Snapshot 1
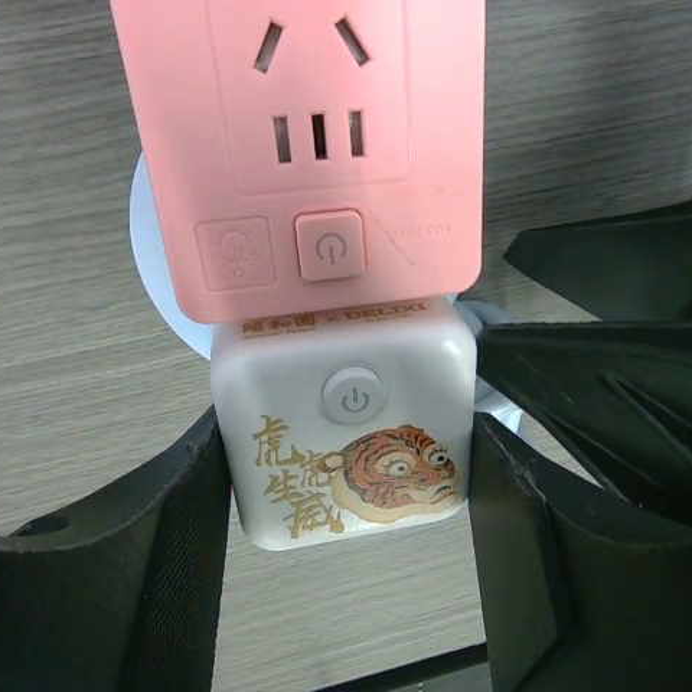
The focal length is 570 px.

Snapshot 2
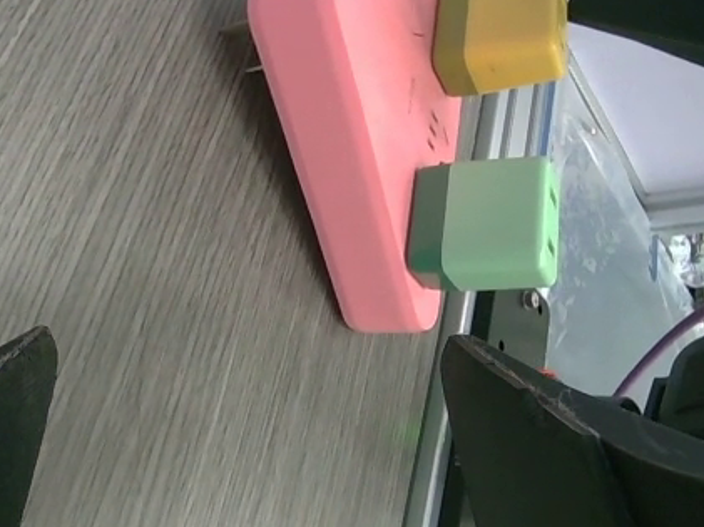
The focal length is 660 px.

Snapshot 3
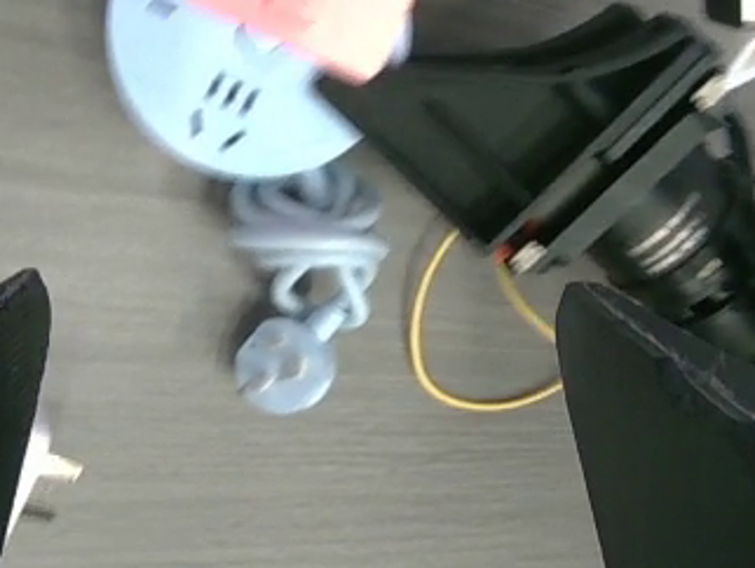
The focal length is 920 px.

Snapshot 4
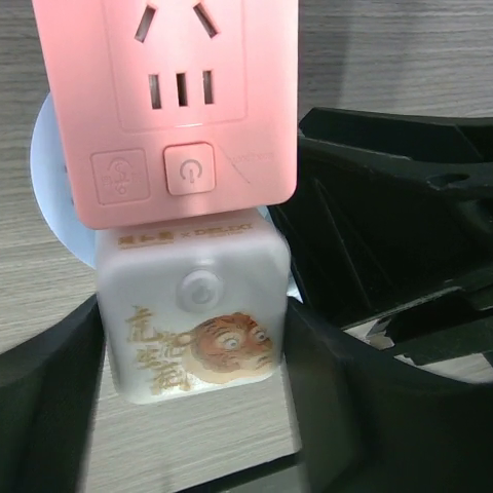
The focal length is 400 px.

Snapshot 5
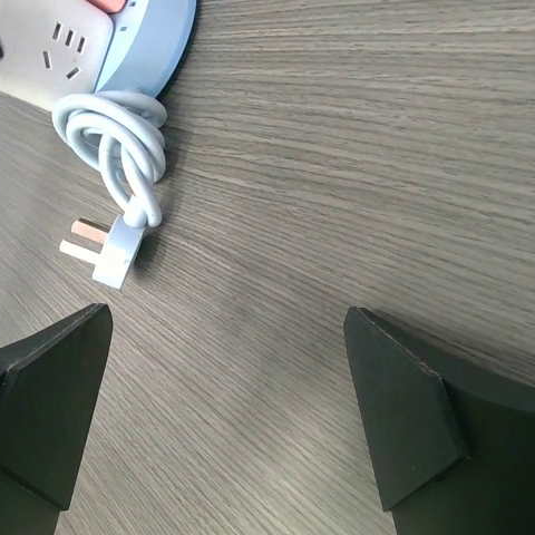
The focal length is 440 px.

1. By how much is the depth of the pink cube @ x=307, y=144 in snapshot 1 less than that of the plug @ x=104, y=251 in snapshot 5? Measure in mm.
119 mm.
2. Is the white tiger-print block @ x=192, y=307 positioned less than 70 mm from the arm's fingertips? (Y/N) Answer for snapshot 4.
Y.
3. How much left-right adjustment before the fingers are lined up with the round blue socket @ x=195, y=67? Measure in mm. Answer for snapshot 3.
Left 40 mm.
